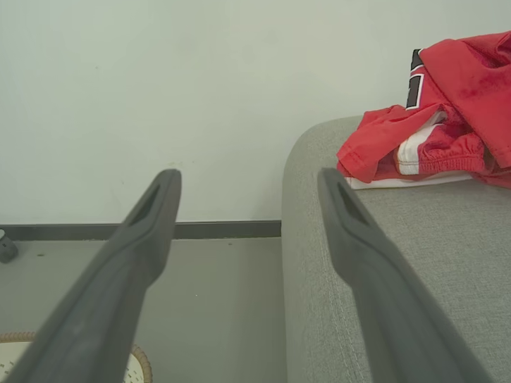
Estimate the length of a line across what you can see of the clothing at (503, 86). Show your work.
Real size: about 15.6 cm
Endpoints: (496, 186), (507, 31)
Size in pixels = sqrt((507 - 496)^2 + (186 - 31)^2) = 155 px
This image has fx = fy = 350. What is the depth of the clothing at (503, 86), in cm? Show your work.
Depth = focal length * real size / size in pixels = 350 * 15.6 / 155 = 35.2 cm
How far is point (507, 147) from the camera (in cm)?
31.8
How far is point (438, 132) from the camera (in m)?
0.351
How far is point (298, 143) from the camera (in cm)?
60.1
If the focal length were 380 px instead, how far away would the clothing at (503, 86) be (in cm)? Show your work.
Depth = focal length * real size / size in pixels = 380 * 15.6 / 155 = 38.2 cm
